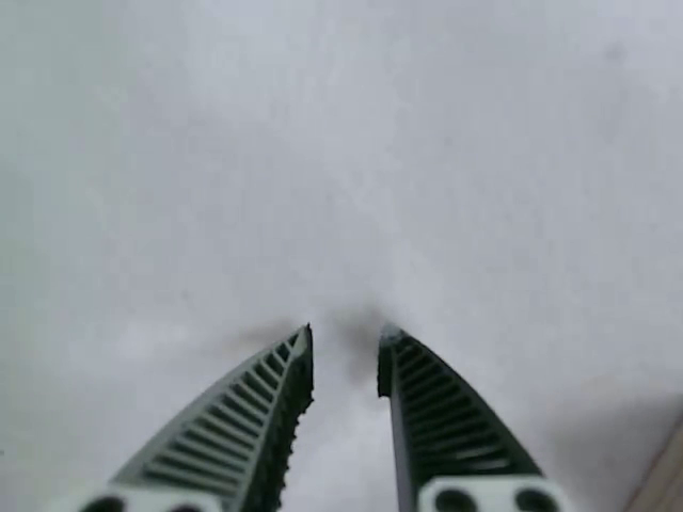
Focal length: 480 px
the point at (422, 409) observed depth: 10 cm.
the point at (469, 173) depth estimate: 12 cm.
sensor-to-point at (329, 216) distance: 12 cm.
